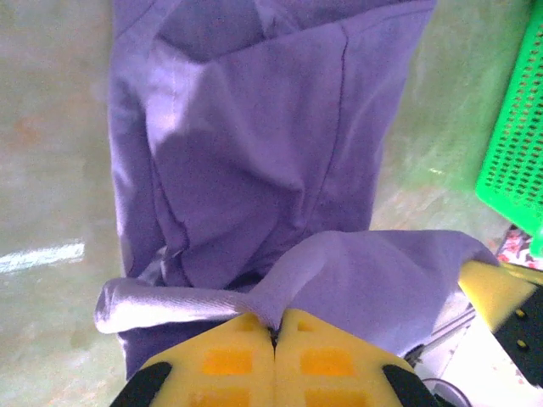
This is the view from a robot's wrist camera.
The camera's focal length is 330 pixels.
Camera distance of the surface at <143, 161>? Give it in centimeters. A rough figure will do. Its depth is about 18 cm.
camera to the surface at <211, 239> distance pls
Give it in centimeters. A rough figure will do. Its depth is about 21 cm.
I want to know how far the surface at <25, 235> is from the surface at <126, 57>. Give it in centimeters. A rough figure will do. Roughly 10 cm.
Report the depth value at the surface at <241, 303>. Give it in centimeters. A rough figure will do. Approximately 9 cm.
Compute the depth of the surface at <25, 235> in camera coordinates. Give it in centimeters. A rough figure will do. It's about 16 cm away.
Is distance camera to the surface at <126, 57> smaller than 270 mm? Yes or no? yes
